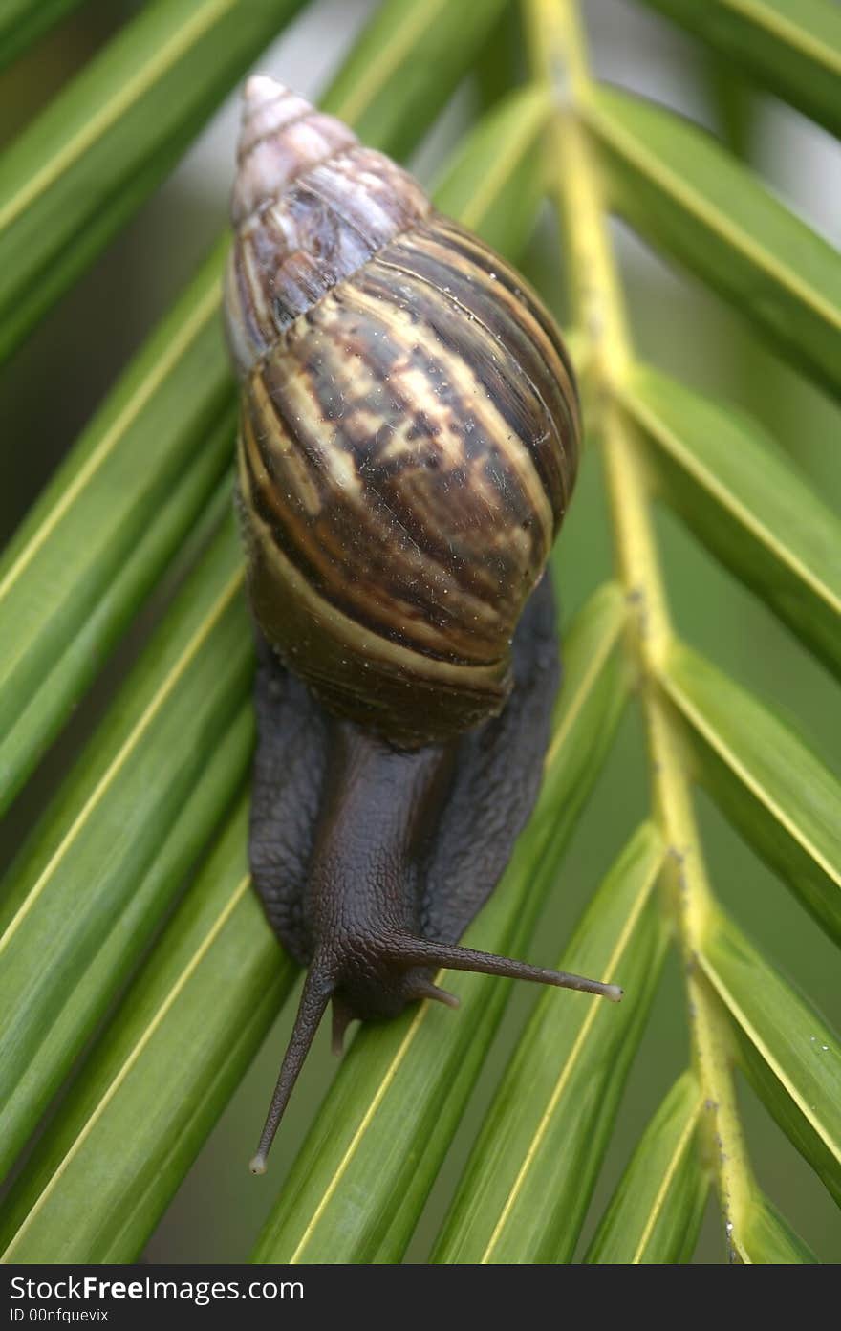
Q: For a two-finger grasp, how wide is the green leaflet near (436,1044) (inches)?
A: About 0.8 inches
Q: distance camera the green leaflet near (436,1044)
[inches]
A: About 7.0 inches
